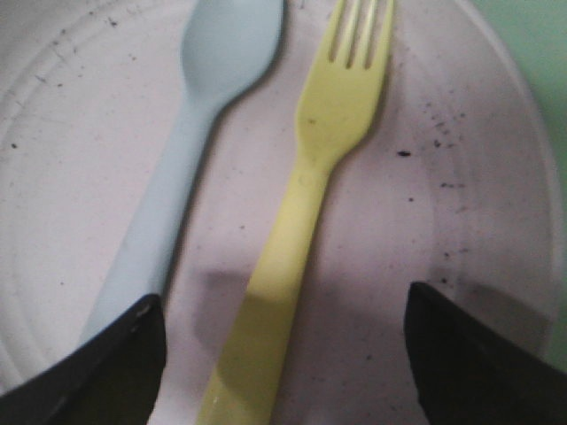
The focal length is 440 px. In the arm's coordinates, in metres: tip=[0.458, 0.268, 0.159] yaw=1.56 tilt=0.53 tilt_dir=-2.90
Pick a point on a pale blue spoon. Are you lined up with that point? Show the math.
Pale blue spoon: pixel (231, 37)
Going straight down, the gripper lands at: (300, 314)
Gap right in the image ~ -0.021 m
Gap up in the image ~ 0.092 m
Image right, in the arm's axes = (cos(yaw), sin(yaw)) = (cos(1.56), sin(1.56)) = (0.011, 1.000)
Image up, in the arm's axes = (-sin(yaw), cos(yaw)) = (-1.000, 0.011)
Move = gap right * image right + gap up * image up = -0.021 * (0.011, 1.000) + 0.092 * (-1.000, 0.011) = (-0.092, -0.020) m
Goal = tip + move = (0.458, 0.268) + (-0.092, -0.020) = (0.366, 0.248) m
Length of the move = sqrt((-0.092)**2 + (-0.020)**2) = 0.094 m
Lined up (within 0.02 m)? 0.094 >= 0.02, so no
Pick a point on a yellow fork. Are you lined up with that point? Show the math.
Yellow fork: pixel (335, 112)
Going straight down, the gripper lands at: (300, 314)
Gap right in the image ~ 0.013 m
Gap up in the image ~ 0.063 m
Image right, in the arm's axes = (cos(yaw), sin(yaw)) = (cos(1.56), sin(1.56)) = (0.011, 1.000)
Image up, in the arm's axes = (-sin(yaw), cos(yaw)) = (-1.000, 0.011)
Move = gap right * image right + gap up * image up = 0.013 * (0.011, 1.000) + 0.063 * (-1.000, 0.011) = (-0.063, 0.014) m
Goal = tip + move = (0.458, 0.268) + (-0.063, 0.014) = (0.395, 0.282) m
Length of the move = sqrt((-0.063)**2 + 0.014**2) = 0.065 m
Lined up (within 0.02 m)? 0.065 >= 0.02, so no
